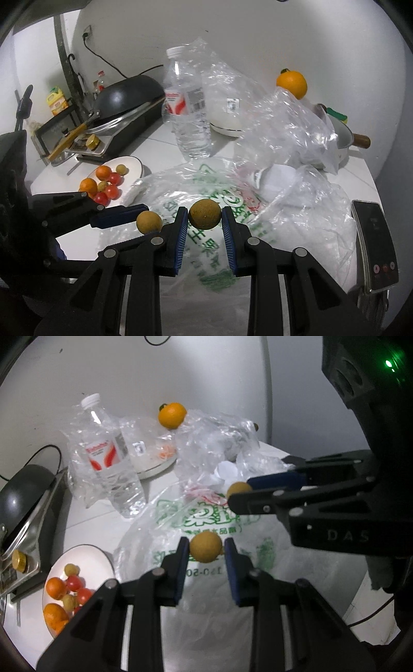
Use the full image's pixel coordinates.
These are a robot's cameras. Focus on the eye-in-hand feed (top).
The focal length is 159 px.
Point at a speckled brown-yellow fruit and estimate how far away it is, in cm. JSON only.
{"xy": [205, 214], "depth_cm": 11.7}
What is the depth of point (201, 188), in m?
0.262
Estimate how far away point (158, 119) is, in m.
0.567
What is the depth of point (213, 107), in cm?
35.4
